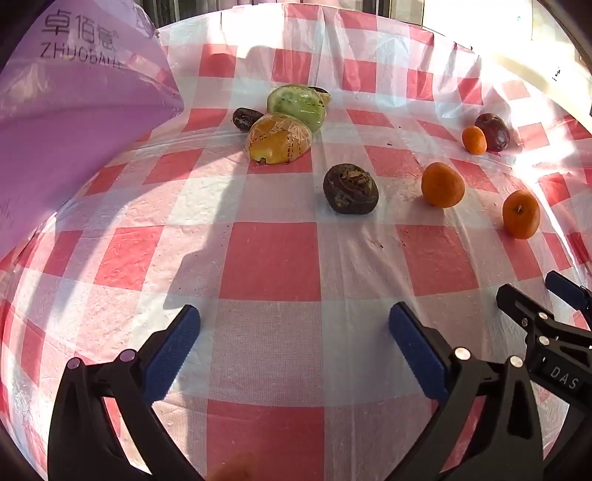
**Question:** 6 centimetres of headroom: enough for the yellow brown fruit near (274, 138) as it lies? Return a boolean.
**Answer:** True

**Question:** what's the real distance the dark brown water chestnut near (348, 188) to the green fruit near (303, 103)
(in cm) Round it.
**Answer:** Approximately 11 centimetres.

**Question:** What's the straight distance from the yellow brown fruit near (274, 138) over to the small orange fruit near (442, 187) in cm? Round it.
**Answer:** Close to 14 centimetres.

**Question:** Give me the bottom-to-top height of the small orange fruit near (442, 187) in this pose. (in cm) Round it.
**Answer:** Its top is 3 centimetres up.

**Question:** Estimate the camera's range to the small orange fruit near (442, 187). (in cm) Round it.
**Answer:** I'd say 14 centimetres.

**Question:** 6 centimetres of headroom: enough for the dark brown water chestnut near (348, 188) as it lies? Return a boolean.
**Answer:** True

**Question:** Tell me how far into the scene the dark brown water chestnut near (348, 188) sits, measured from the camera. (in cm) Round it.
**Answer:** It's 14 centimetres away.

